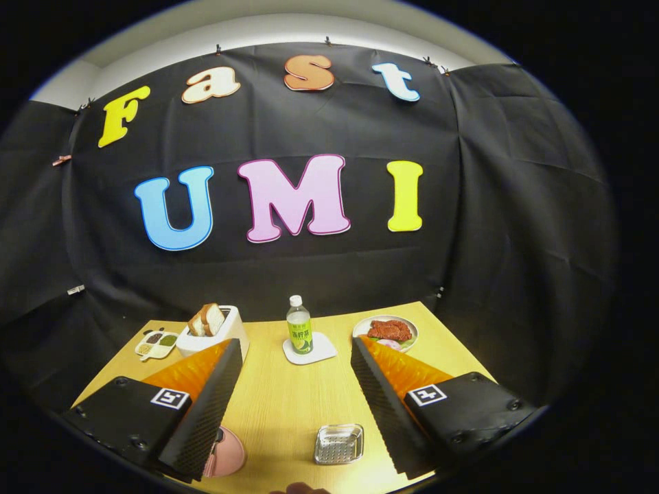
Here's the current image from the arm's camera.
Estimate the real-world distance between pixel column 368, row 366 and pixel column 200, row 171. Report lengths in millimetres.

827

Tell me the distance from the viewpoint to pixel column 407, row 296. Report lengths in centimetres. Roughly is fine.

94

